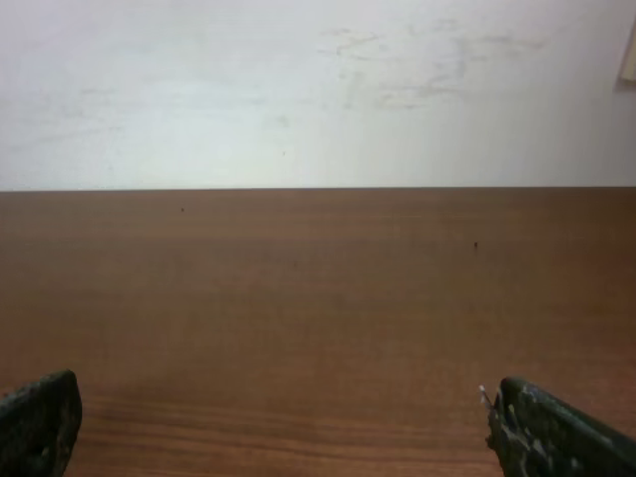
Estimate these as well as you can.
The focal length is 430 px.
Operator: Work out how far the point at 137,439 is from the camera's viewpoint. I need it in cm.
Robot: 27 cm
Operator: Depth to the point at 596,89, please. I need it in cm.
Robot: 56 cm
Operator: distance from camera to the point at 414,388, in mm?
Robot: 307 mm
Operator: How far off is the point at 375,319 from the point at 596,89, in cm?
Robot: 44 cm
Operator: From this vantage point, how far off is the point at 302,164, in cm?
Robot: 62 cm
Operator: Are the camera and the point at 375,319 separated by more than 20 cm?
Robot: yes
